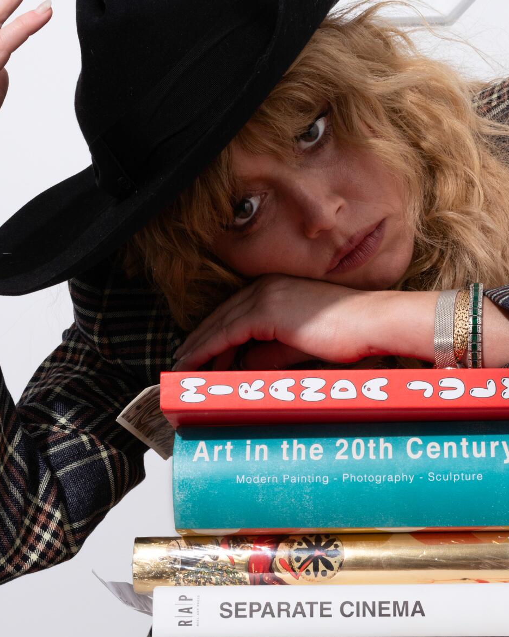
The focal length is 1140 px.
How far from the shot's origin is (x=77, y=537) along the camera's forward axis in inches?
35.7

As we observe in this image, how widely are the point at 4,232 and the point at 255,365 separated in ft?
0.78

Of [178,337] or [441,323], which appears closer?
[441,323]

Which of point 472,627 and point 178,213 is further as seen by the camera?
point 178,213

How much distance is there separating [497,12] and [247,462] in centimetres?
82

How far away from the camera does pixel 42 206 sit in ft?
3.22

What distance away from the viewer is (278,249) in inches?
34.9

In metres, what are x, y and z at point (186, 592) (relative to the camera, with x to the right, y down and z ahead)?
(-0.04, 0.18, 0.72)

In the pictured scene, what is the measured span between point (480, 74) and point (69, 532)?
784 mm

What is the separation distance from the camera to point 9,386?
141cm

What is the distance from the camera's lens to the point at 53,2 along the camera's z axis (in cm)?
141

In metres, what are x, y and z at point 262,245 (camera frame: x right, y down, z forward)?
(0.01, -0.06, 0.89)

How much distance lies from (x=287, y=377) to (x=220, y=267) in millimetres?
219

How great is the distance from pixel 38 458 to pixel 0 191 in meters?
0.57

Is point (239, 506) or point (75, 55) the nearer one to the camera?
point (239, 506)

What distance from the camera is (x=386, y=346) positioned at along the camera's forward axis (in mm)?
806

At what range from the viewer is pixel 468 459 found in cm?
72

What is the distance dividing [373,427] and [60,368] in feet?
1.21

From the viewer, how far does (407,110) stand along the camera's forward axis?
938 millimetres

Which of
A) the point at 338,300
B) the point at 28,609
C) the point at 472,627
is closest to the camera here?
the point at 472,627

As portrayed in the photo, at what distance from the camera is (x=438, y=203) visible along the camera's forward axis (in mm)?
926

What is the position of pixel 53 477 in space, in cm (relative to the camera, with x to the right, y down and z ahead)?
(-16, 13, 92)

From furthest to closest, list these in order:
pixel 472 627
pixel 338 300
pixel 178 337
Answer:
pixel 178 337 → pixel 338 300 → pixel 472 627
